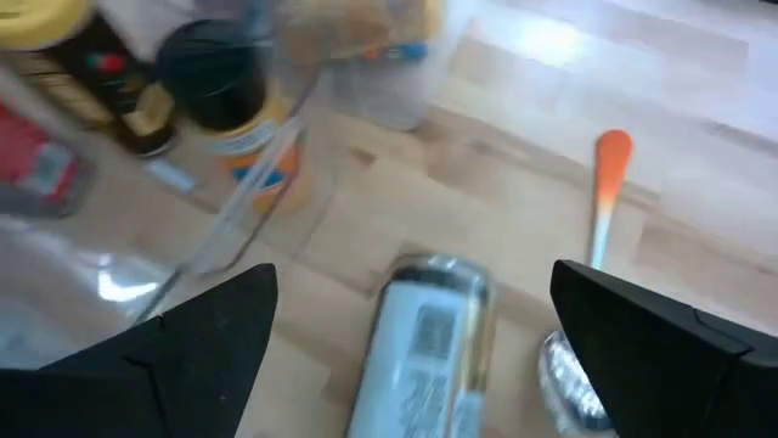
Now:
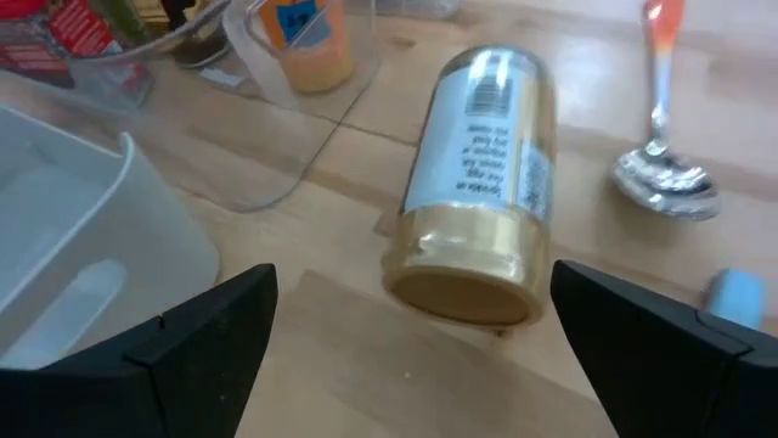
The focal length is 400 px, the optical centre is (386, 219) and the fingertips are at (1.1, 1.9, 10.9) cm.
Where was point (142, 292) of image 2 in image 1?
out of view
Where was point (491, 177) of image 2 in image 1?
out of view
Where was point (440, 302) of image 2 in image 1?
out of view
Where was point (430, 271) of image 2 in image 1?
out of view
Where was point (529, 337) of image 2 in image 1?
out of view
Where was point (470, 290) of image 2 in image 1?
out of view
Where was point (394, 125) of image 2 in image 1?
[350, 265]
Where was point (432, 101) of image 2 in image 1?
[378, 314]
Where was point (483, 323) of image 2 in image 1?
out of view
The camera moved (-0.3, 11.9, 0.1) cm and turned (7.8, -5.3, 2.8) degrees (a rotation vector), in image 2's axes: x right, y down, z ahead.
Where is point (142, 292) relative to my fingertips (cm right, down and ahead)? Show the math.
Match in image 1: out of view, so can't triangulate
Depth: about 15.4 cm
Right of the camera = (x - centre x) * depth / focal length = (142 - 386) * 15.4 / 400 = -9.4 cm
Down from the camera = (y - centre y) * depth / focal length = (292 - 219) * 15.4 / 400 = 2.8 cm
Offset = (right, down, depth) - fingertips = (-9.4, 2.8, 15.4) - (1.1, 1.9, 10.9) = (-10.5, 0.9, 4.5) cm
Would closing now pinch that exact spot? no
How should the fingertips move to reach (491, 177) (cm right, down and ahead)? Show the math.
Match in image 1: out of view, so can't triangulate
Depth: about 13.8 cm
Right of the camera = (x - centre x) * depth / focal length = (491 - 386) * 13.8 / 400 = 3.6 cm
Down from the camera = (y - centre y) * depth / focal length = (177 - 219) * 13.8 / 400 = -1.4 cm
Offset = (right, down, depth) - fingertips = (3.6, -1.4, 13.8) - (1.1, 1.9, 10.9) = (2.5, -3.3, 2.9) cm
Would closing now pinch that exact spot? no
